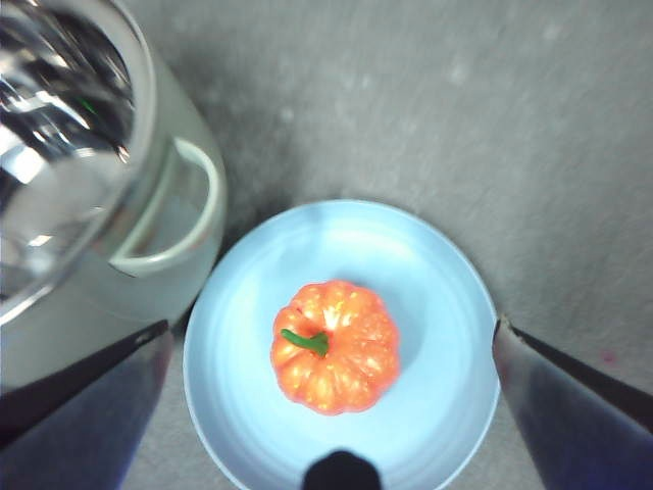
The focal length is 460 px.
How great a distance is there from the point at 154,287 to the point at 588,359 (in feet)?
0.90

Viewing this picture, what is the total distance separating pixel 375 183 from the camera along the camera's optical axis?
0.36 m

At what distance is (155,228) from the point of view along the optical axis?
23.3 cm

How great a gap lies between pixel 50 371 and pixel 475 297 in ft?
0.83

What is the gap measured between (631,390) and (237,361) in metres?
0.26

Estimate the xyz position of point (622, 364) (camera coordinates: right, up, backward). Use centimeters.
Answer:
(18.6, -7.8, -29.9)

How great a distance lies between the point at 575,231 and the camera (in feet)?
1.09

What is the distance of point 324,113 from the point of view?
1.259ft

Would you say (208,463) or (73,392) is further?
(208,463)

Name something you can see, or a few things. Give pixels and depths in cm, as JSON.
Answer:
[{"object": "light-blue round plate", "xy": [429, 265], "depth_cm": 32.3}]

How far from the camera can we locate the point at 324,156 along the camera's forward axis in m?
0.37

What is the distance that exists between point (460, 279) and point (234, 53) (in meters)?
0.28

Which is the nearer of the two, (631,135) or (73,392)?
(73,392)

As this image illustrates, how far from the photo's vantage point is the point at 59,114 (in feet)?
1.12

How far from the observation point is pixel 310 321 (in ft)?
0.87

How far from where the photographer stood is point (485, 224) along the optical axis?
13.36 inches

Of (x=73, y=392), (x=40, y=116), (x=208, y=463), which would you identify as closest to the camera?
(x=73, y=392)

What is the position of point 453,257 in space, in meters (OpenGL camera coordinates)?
(0.080, -0.010, -0.310)
